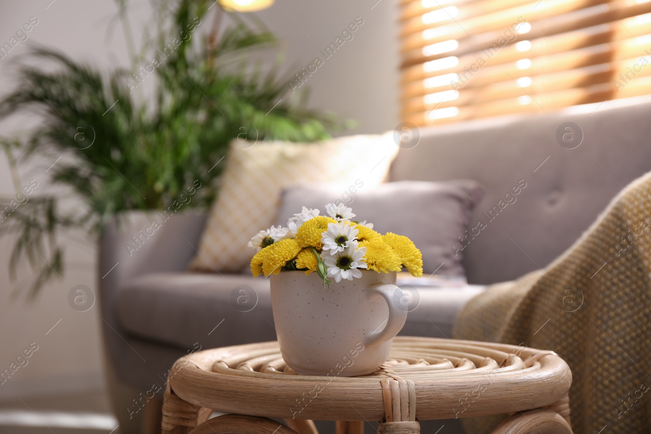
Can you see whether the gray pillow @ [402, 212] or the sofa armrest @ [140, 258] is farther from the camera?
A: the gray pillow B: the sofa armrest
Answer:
B: the sofa armrest
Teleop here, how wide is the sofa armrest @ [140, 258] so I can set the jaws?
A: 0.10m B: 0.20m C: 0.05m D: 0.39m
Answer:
B: 0.20m
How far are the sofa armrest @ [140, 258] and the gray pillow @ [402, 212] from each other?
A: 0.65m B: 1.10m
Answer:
A: 0.65m
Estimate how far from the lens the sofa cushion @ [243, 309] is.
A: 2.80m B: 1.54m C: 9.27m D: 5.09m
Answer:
B: 1.54m
